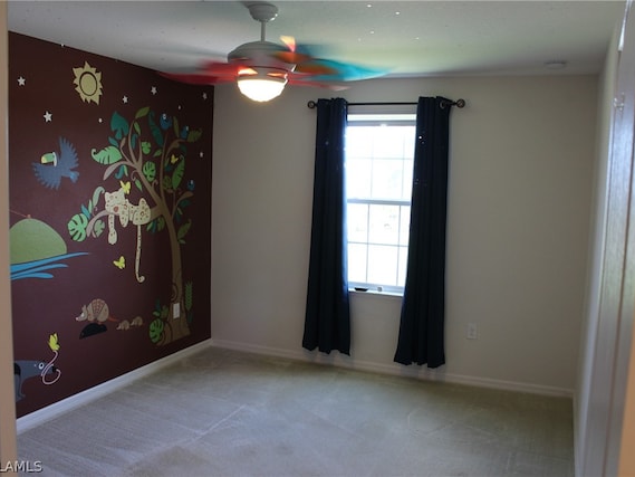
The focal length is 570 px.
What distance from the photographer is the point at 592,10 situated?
7.72 feet

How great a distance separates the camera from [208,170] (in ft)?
15.8

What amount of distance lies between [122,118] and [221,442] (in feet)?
7.26

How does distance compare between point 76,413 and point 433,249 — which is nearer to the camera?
point 76,413

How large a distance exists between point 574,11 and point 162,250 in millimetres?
3211

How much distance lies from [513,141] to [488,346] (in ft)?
4.98

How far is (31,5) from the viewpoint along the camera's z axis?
254cm

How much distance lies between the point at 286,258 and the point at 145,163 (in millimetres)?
1362

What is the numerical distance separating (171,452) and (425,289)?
2123 mm

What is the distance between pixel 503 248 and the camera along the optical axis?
4122 millimetres

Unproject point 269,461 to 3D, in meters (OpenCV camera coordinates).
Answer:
(-0.26, 1.19, 3.04)

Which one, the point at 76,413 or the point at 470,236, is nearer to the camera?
the point at 76,413

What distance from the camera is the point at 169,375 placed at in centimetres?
426

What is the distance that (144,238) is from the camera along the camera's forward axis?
165 inches

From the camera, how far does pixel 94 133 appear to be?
12.0 feet

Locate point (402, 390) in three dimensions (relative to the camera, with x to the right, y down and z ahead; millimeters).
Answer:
(618, 1106, 4138)

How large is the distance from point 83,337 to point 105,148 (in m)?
1.26

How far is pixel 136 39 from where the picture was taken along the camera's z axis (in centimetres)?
317

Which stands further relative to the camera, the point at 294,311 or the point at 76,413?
the point at 294,311

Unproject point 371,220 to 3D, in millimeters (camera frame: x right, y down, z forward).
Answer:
(433, -144, 4584)

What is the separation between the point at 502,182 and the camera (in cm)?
408
